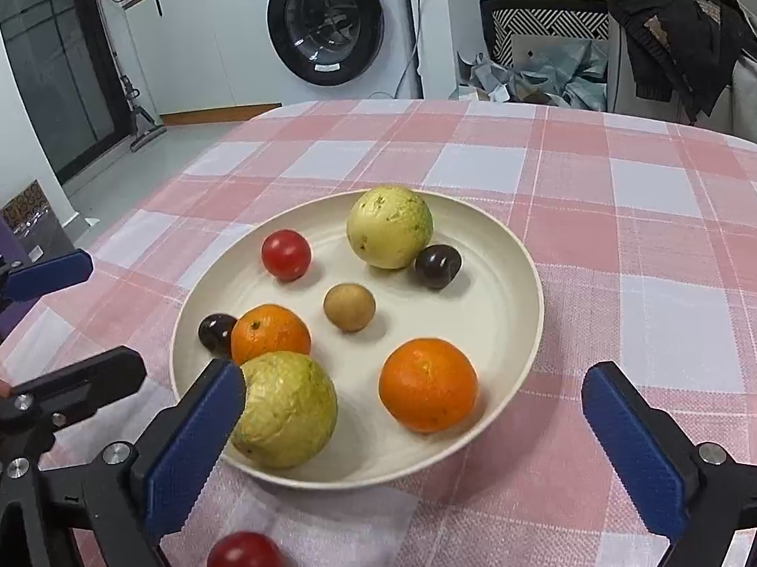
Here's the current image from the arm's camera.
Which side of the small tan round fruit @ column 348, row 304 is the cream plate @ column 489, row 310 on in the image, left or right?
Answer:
right
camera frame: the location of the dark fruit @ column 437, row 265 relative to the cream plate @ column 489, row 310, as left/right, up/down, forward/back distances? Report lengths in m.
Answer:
left: 0.027, then up: 0.024, then forward: 0.008
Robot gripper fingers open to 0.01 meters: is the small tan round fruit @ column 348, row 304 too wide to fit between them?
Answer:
Yep
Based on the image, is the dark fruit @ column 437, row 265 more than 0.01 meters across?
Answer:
Yep
